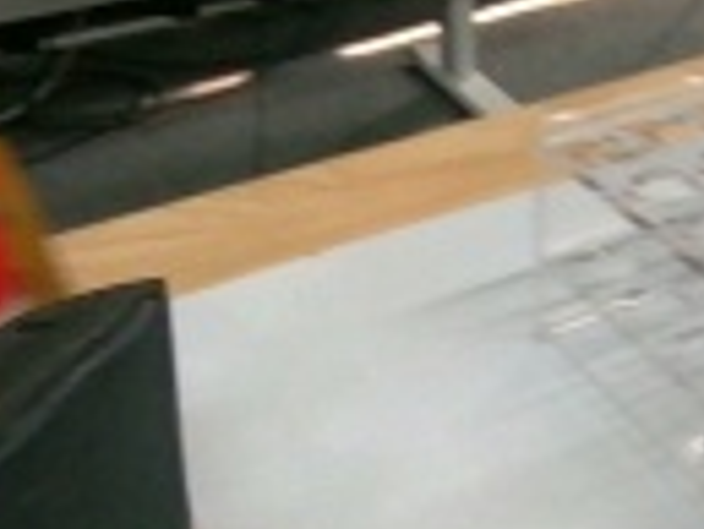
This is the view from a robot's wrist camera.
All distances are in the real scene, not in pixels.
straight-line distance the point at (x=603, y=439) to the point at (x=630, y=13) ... 1969 mm.
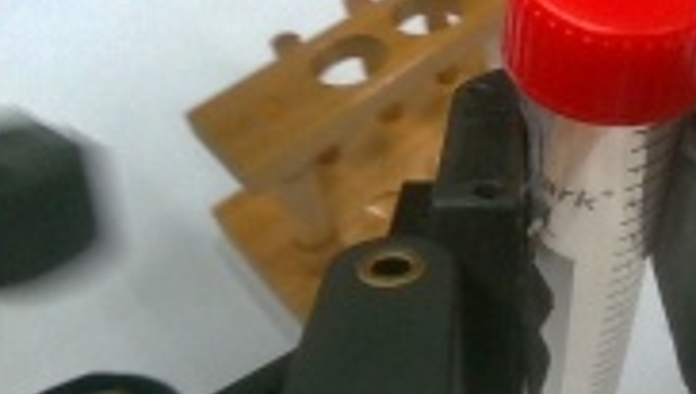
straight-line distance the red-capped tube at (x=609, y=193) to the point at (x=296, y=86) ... 173 mm.
